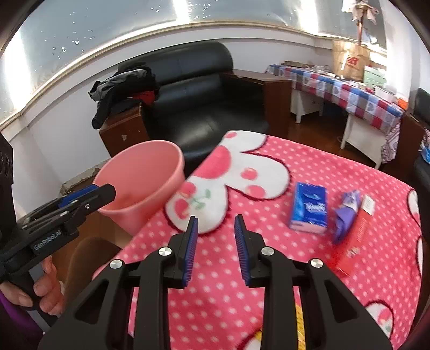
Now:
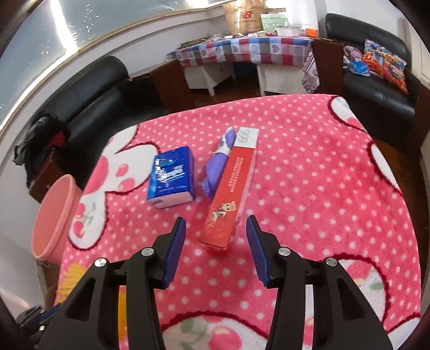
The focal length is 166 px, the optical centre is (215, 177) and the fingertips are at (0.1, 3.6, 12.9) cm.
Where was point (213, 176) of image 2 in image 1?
[346, 224]
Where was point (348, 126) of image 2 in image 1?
[412, 218]
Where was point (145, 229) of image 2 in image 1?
[275, 242]
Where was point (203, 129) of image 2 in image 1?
[328, 175]
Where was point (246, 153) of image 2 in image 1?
[368, 218]
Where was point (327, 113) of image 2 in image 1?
[404, 202]
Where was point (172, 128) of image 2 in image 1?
[303, 158]
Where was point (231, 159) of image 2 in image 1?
[359, 217]
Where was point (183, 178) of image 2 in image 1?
[325, 216]
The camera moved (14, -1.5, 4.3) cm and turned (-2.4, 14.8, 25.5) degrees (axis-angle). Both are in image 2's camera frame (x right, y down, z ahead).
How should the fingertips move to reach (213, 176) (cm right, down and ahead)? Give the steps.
Match in image 1: (346, 224)
Lens distortion: too large to triangulate
Estimated depth ~ 16.4 cm
Right of the camera = (x - centre x) * depth / focal length = (213 - 215) * 16.4 / 166 = -0.2 cm
Down from the camera = (y - centre y) * depth / focal length = (176 - 177) * 16.4 / 166 = -0.1 cm
From the fingertips = (right, down, depth) - fingertips = (-0.2, -0.1, 16.4) - (0.1, 3.6, 12.9) = (-0.3, -3.7, 3.5) cm
If I closed now, would that point be between the fingertips? no
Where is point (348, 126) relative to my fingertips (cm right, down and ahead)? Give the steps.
Match in image 1: (412, 218)
Lens distortion: too large to triangulate
Estimated depth ~ 18.4 cm
Right of the camera ~ 20.4 cm
Down from the camera ~ -7.8 cm
From the fingertips = (right, down, depth) - fingertips = (20.4, -7.8, 18.4) - (0.1, 3.6, 12.9) = (20.3, -11.4, 5.5) cm
If I closed now, would that point be between the fingertips? no
